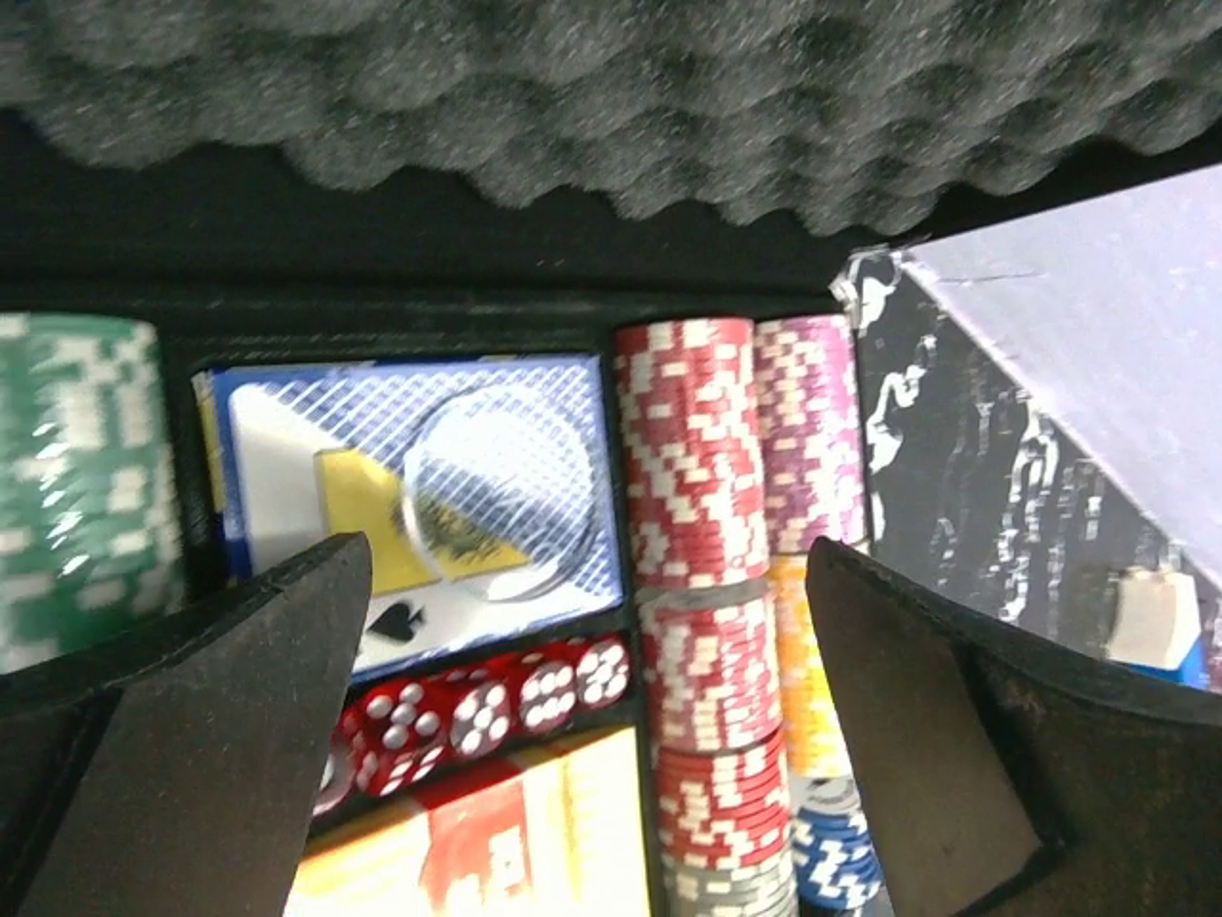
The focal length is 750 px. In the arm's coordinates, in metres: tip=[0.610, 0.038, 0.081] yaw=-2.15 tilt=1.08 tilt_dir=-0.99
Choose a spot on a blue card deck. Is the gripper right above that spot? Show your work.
Blue card deck: at (421, 478)
Spot straight below the gripper: (510, 549)
Offset right in the picture: about -0.022 m
Offset up in the picture: about 0.015 m
Picture right, in the arm's axes = (cos(yaw), sin(yaw)) = (cos(-2.15), sin(-2.15)) = (-0.547, -0.837)
Picture up, in the arm's axes = (-sin(yaw), cos(yaw)) = (0.837, -0.547)
Move = offset right * picture right + offset up * picture up = -0.022 * (-0.547, -0.837) + 0.015 * (0.837, -0.547) = (0.025, 0.010) m
New position = tip + move = (0.610, 0.038) + (0.025, 0.010) = (0.635, 0.048) m
Distance to move = sqrt(0.025^2 + 0.010^2) = 0.027 m
Lined up (within 0.02 m)? 0.027 >= 0.02, so no
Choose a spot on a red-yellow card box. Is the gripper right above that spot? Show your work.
Red-yellow card box: at (478, 841)
Spot straight below the gripper: (510, 549)
Offset right in the picture: about -0.005 m
Offset up in the picture: about -0.067 m
Picture right, in the arm's axes = (cos(yaw), sin(yaw)) = (cos(-2.15), sin(-2.15)) = (-0.547, -0.837)
Picture up, in the arm's axes = (-sin(yaw), cos(yaw)) = (0.837, -0.547)
Move = offset right * picture right + offset up * picture up = -0.005 * (-0.547, -0.837) + (-0.067) * (0.837, -0.547) = (-0.053, 0.041) m
New position = tip + move = (0.610, 0.038) + (-0.053, 0.041) = (0.557, 0.079) m
Distance to move = sqrt((-0.053)^2 + 0.041^2) = 0.067 m
Lined up (within 0.02 m)? 0.067 >= 0.02, so no
